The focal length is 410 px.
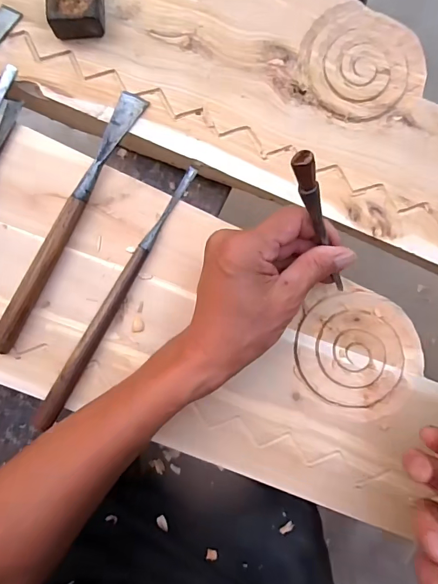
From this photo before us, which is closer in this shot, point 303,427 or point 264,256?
point 264,256

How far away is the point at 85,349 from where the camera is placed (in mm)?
345

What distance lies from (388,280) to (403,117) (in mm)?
666

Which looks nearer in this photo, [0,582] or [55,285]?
[0,582]

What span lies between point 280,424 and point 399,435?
0.331 feet

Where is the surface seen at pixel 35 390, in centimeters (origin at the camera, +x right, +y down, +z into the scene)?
(-15.7, 8.4, 35.2)

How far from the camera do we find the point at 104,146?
352mm

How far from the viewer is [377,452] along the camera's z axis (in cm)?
36.5

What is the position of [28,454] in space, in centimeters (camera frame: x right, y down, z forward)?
(-13.9, 11.7, 30.2)

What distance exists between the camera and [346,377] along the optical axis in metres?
0.365

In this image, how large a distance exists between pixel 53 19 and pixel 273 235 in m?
0.267

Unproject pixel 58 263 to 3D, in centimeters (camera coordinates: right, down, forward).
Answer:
(-14.2, -2.5, 35.5)

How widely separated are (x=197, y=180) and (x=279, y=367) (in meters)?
0.208

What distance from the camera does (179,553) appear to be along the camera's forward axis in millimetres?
429

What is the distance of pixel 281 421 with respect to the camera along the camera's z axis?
1.187ft

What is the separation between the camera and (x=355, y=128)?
362mm

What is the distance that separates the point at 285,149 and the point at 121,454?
0.917ft

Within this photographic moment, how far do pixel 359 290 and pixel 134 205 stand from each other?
8.43 inches

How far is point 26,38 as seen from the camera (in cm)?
35.4

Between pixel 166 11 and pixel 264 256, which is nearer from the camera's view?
pixel 264 256

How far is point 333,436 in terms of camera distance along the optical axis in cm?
36.5
